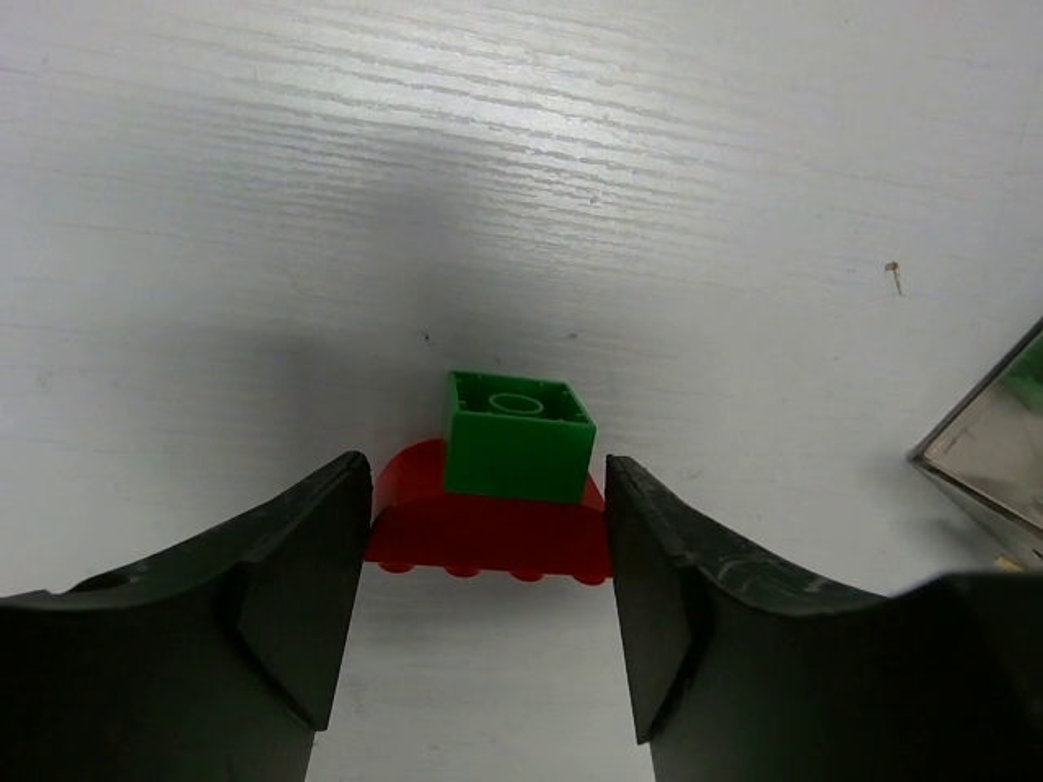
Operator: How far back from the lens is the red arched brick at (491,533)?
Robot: 5.6 inches.
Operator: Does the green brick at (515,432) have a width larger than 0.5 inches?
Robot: Yes.
